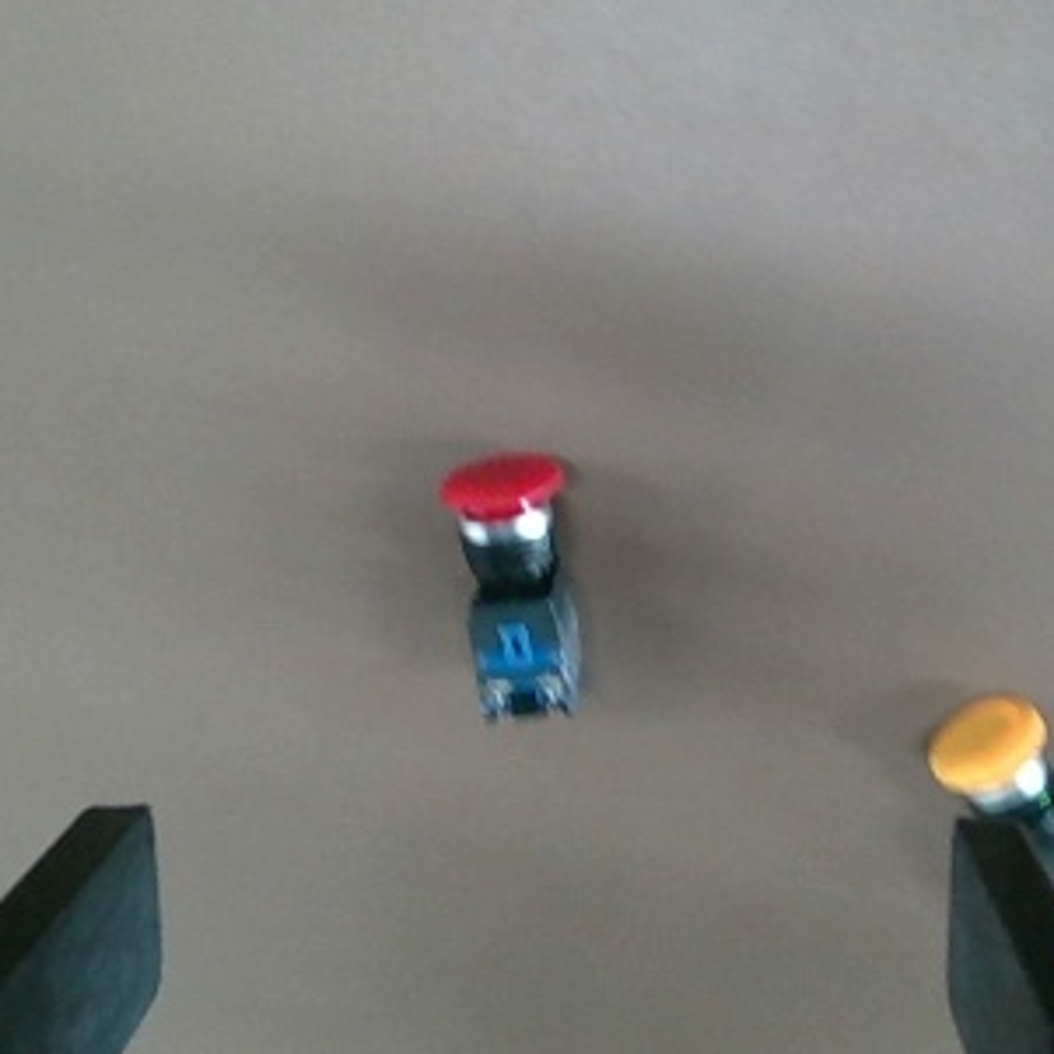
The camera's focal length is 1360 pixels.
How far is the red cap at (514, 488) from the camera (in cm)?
41.9
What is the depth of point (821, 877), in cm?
46.5
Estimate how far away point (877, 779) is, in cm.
45.8
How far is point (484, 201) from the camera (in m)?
0.431
